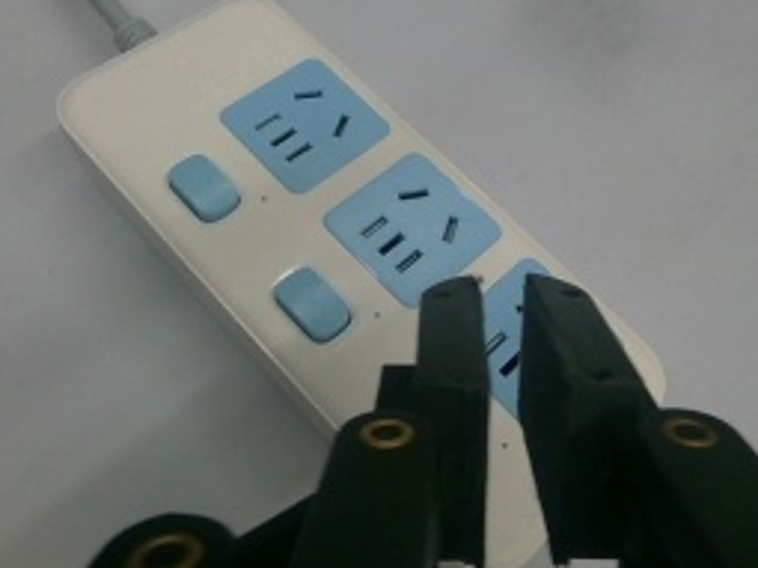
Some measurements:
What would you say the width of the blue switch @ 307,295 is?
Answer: 0.012 meters
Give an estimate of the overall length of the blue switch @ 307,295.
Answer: 0.019 meters
